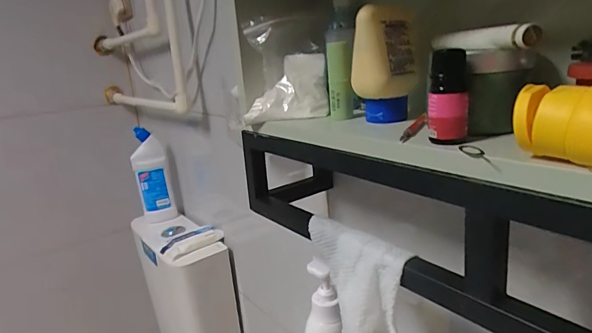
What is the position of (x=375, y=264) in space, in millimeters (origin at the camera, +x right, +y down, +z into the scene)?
(64, 79, 324)

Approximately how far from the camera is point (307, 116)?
0.42 metres

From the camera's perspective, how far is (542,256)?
12.97 inches

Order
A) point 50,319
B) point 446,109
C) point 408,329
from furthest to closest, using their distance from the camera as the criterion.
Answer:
point 50,319
point 408,329
point 446,109

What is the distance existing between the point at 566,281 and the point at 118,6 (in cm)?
108.6

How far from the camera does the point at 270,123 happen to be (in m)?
0.43

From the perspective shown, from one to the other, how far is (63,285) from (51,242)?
16.6 centimetres

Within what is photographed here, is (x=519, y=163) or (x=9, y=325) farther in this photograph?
(x=9, y=325)

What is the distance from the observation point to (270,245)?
90.6 centimetres

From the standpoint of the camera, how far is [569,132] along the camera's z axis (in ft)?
0.64

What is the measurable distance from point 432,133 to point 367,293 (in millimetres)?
144

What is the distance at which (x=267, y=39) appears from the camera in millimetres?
441

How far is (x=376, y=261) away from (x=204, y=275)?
69.4 cm

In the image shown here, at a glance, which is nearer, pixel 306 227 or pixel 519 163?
pixel 519 163

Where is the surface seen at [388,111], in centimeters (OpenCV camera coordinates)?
(8.3, -5.0, 36.0)

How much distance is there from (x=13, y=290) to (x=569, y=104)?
5.734 feet

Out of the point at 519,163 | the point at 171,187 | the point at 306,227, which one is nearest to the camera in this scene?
the point at 519,163

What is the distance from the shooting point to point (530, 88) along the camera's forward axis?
21.4 cm

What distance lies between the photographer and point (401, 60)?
1.112 feet

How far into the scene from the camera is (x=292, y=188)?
52.8 centimetres

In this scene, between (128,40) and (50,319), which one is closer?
(128,40)

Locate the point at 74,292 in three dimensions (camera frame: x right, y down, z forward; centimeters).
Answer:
(-78.8, 44.6, 143.2)

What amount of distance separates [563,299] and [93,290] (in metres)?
1.49
